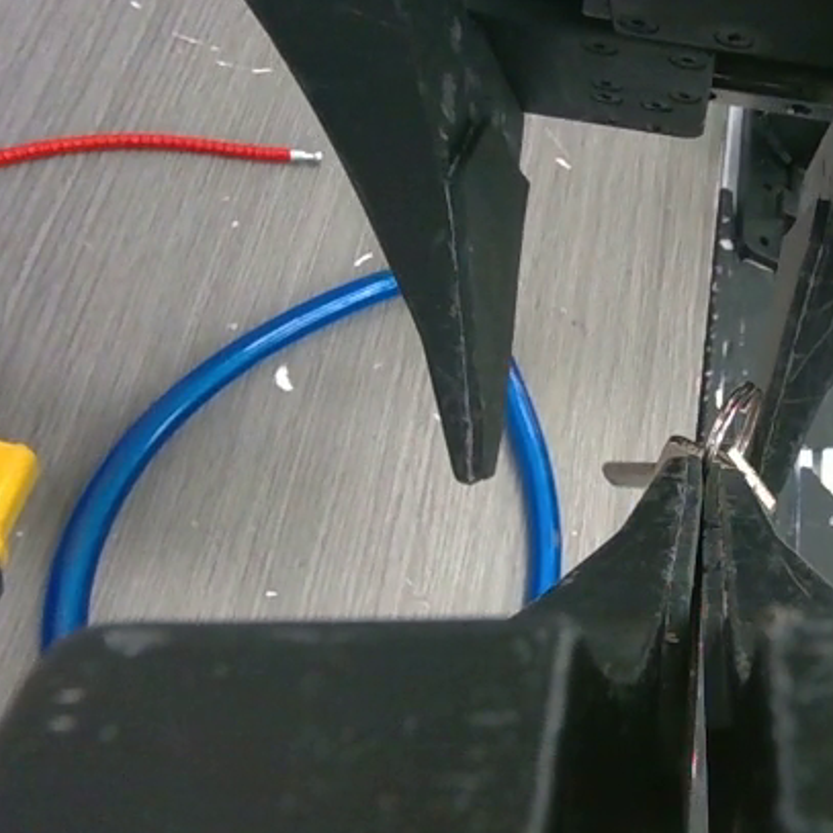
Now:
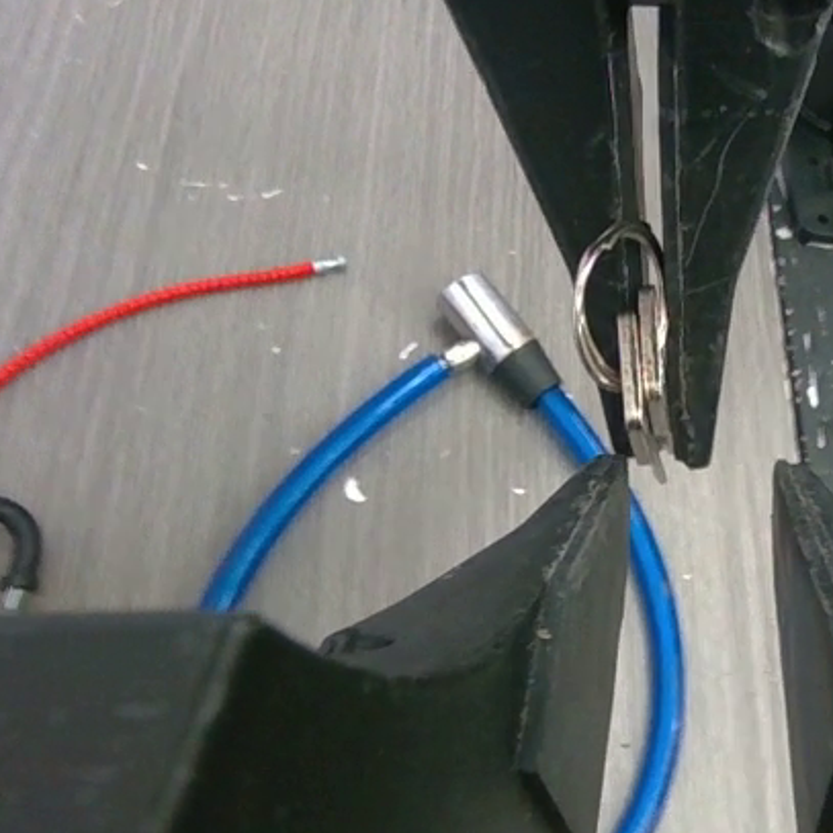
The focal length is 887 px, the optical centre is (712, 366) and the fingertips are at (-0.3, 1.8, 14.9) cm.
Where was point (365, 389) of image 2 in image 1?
[314, 286]
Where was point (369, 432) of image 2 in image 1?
[309, 328]
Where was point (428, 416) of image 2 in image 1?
[369, 326]
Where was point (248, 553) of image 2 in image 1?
[168, 414]
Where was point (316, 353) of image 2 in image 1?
[273, 237]
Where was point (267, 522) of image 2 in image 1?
[192, 389]
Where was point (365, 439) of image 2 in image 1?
[304, 332]
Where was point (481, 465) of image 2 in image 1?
[410, 385]
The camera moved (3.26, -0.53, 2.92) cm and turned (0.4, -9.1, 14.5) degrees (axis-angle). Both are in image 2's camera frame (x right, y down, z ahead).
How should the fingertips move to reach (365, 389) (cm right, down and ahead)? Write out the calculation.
In image 1: (314, 286)
Lens distortion: small
Without the rotation = (314, 286) rotated by (-0.4, 9.1, -14.5) degrees = (466, 376)
Shift in x = 466 - 365 = 101 px
Pixels from centre = 466 - 712 = -246 px
Depth = (focal length * move right - pixels from centre * move ahead) / shift = (887 * 3.26 - (-246) * 2.92) / 101 = (2891.62 - (-718.32)) / 101 = 3609.94 / 101 = 35.7 cm
Right of the camera = (x - centre x) * depth / focal length = (365 - 712) * 35.7 / 887 = -14.0 cm
Down from the camera = (y - centre y) * depth / focal length = (389 - 366) * 35.7 / 887 = 0.9 cm
From the fingertips = (right, down, depth) - fingertips = (-14.0, 0.9, 35.7) - (-0.3, 1.8, 14.9) = (-13.7, -0.9, 20.8) cm
If I closed now, would that point be between the fingertips? no
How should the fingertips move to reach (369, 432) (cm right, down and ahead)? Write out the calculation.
In image 1: (309, 328)
Lens distortion: small
Without the rotation = (309, 328) rotated by (-0.4, 9.1, -14.5) degrees = (471, 415)
Shift in x = 471 - 369 = 102 px
Pixels from centre = 471 - 712 = -241 px
Depth = (focal length * move right - pixels from centre * move ahead) / shift = (887 * 3.26 - (-241) * 2.92) / 102 = (2891.62 - (-703.72)) / 102 = 3595.34 / 102 = 35.2 cm
Right of the camera = (x - centre x) * depth / focal length = (369 - 712) * 35.2 / 887 = -13.6 cm
Down from the camera = (y - centre y) * depth / focal length = (432 - 366) * 35.2 / 887 = 2.6 cm
From the fingertips = (right, down, depth) - fingertips = (-13.6, 2.6, 35.2) - (-0.3, 1.8, 14.9) = (-13.3, 0.8, 20.3) cm
If I closed now, would that point be between the fingertips? no
